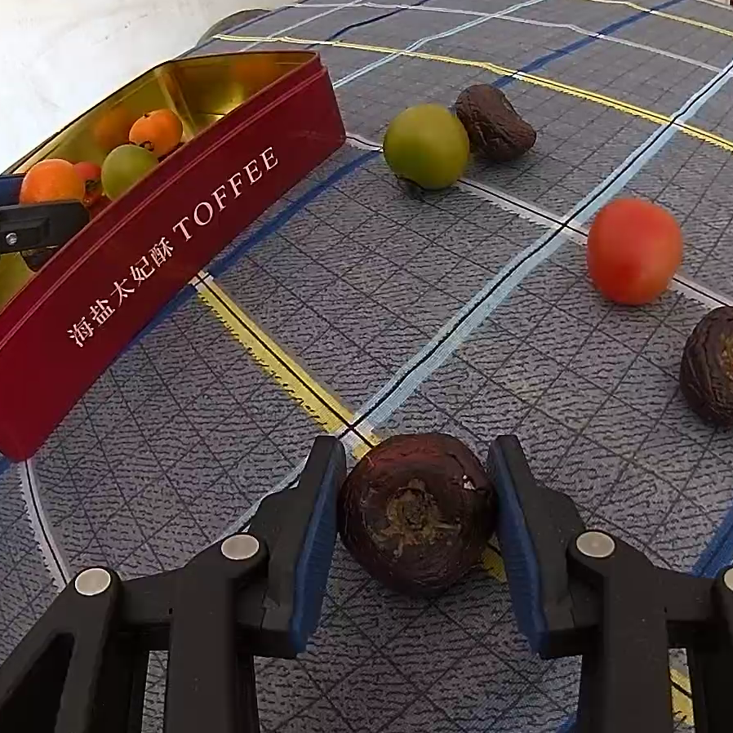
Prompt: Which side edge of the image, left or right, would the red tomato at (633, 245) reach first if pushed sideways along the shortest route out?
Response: Right.

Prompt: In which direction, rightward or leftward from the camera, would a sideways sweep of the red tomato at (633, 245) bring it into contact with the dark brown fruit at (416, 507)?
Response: Leftward.

